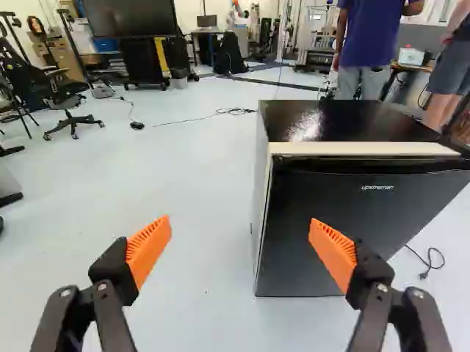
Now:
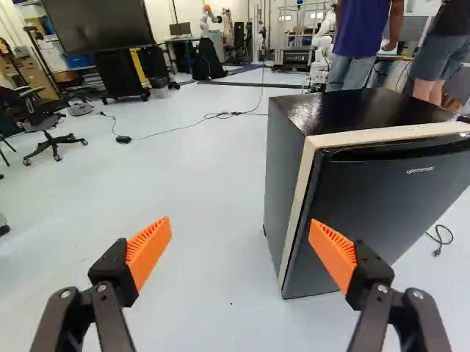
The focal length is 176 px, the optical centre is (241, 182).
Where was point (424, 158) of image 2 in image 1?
[381, 177]
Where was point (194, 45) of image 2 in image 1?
[219, 39]
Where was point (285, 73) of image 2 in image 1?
[306, 74]
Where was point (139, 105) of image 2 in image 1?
[158, 94]
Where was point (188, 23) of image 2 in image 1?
[215, 16]
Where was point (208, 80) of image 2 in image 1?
[228, 74]
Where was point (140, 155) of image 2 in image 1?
[149, 142]
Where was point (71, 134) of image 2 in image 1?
[90, 115]
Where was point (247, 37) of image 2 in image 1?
[273, 33]
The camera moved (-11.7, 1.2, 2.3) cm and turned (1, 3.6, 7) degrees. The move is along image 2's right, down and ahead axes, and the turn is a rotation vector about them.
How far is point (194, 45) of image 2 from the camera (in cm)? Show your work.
Same point in image 1: (219, 39)
Lens distortion: small
With the camera's turn undone = (219, 39) rotated by (-1, -3.6, -7) degrees = (191, 47)
Shift in x = 191 - 194 = -3 px, too small to triangulate
Depth by eye ≈ 538.8 cm
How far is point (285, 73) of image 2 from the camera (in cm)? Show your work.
Same point in image 1: (306, 74)
Lens distortion: small
With the camera's turn undone = (306, 74) rotated by (-1, -3.6, -7) degrees = (280, 74)
Shift in x = 280 - 285 = -5 px, too small to triangulate
Depth by eye ≈ 533.5 cm
